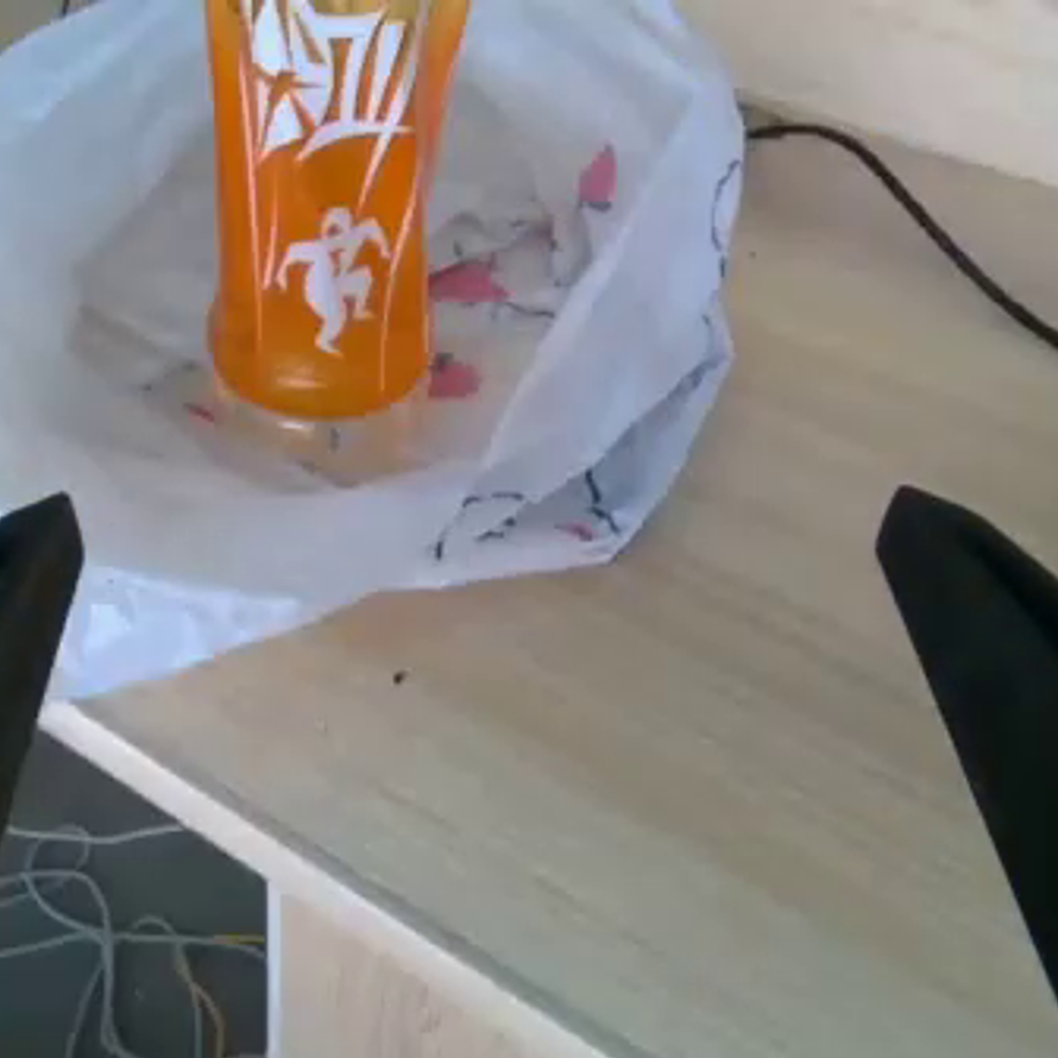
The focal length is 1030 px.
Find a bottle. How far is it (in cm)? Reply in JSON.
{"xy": [322, 190], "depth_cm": 25.6}
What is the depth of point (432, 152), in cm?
26.9
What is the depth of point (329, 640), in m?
0.289
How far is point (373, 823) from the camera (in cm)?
26.1
